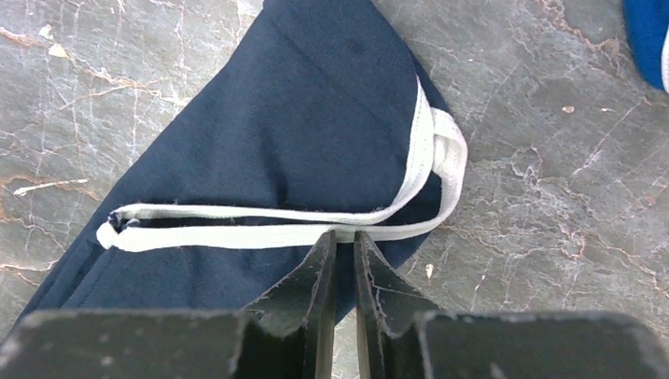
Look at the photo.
- What's the 3D distance the point at column 479, row 21 to the point at column 0, row 119 (cm)? Just the number.
= 18.4
- What depth would a depth sensor at the camera report for the point at column 467, row 271 (cm)? Just the number.
= 15.1
- The point at column 620, row 236 and the point at column 308, row 361: which one is nearer to the camera?
= point at column 308, row 361
